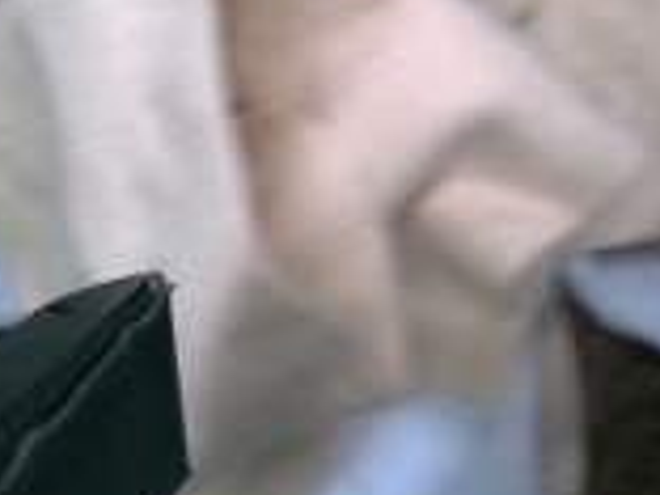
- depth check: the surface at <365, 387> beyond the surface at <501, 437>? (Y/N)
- N
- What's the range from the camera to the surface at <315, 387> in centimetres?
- 14.0 centimetres
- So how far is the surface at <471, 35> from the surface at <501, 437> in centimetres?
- 8.5 centimetres
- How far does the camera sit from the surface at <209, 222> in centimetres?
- 12.6 centimetres
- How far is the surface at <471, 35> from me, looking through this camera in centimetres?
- 13.8 centimetres
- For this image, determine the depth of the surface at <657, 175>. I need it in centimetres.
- 18.5 centimetres
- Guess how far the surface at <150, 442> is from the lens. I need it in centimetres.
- 9.0 centimetres
